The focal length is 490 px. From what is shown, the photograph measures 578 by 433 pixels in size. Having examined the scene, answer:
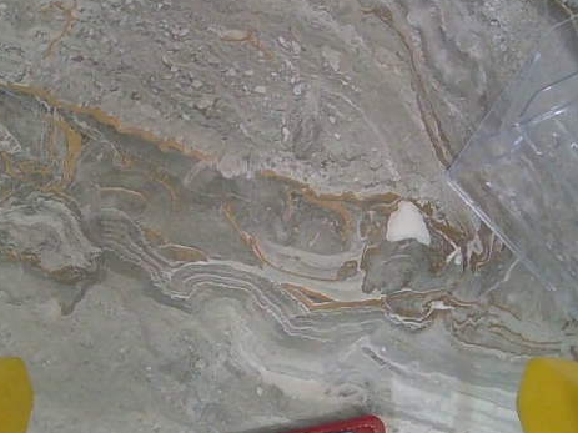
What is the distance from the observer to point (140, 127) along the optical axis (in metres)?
0.169

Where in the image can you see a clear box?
(573, 177)

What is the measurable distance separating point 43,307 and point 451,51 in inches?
7.75

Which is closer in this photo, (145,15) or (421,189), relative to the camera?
(145,15)

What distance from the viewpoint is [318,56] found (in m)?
0.197

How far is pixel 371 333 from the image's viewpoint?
19.8cm

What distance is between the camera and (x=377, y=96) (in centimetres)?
20.6

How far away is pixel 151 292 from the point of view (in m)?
0.168

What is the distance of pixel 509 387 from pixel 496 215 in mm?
76

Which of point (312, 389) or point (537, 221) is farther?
point (537, 221)

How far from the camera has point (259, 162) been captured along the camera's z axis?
0.607 ft

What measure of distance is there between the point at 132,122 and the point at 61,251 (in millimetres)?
50

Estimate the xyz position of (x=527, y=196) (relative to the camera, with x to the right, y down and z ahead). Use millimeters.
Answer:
(111, -9, 233)

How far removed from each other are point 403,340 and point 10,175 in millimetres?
159

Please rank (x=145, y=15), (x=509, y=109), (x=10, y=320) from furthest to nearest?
(x=509, y=109), (x=145, y=15), (x=10, y=320)

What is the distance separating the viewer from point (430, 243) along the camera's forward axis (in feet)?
0.692

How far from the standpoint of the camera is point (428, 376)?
207mm

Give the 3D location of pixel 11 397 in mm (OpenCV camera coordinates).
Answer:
(-51, 33, 87)
